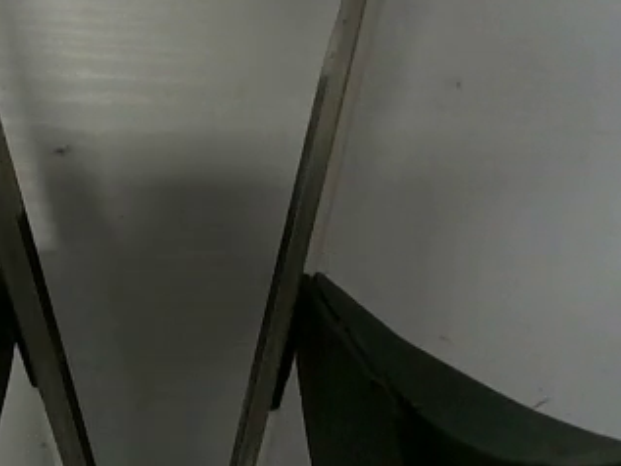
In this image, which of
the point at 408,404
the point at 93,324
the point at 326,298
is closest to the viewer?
the point at 408,404

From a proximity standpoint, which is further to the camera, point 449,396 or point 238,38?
point 238,38

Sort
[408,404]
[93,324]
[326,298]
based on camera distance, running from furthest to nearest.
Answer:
[93,324] → [326,298] → [408,404]

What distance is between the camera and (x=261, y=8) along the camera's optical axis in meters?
0.134

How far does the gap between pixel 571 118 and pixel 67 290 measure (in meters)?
0.102

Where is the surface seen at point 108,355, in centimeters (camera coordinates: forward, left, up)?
(15.9, 4.3, -2.6)

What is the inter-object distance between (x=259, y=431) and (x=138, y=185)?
5.9 cm

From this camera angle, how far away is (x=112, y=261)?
0.150 m

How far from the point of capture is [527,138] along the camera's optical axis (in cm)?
14.9

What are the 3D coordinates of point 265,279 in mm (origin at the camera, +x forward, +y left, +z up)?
(155, 9, -9)

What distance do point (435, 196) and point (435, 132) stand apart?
0.042 ft

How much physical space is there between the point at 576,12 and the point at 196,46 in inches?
2.62

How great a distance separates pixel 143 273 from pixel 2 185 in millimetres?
33

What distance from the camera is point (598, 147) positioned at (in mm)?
151

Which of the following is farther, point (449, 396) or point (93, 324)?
point (93, 324)

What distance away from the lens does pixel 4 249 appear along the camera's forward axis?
0.461 ft

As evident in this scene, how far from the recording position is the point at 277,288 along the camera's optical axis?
0.513 feet

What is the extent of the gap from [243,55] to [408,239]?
0.048 metres

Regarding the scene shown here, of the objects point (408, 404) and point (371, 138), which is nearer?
point (408, 404)

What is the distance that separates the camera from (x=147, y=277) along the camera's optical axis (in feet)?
0.501

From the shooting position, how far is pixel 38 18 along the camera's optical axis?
13.0cm

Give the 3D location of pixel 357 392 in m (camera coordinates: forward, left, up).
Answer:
(0.103, -0.006, -0.021)

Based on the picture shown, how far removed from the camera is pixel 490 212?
0.507ft
